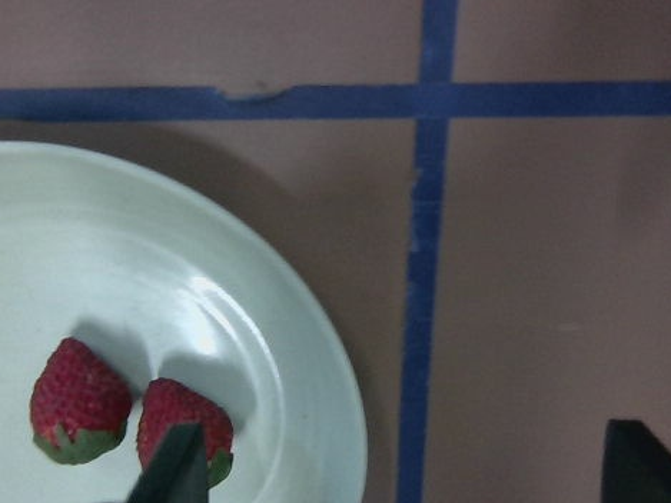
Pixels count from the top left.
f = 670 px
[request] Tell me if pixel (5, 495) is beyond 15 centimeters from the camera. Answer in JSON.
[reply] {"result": true}
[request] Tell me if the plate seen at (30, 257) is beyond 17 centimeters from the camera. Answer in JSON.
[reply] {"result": true}
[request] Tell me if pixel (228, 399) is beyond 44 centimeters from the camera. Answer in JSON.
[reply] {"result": false}
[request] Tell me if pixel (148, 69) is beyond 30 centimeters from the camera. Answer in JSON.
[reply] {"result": false}
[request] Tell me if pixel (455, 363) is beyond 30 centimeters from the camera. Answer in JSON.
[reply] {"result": false}
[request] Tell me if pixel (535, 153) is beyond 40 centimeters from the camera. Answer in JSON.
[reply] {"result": false}
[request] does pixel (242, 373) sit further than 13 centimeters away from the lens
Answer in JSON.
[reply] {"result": true}
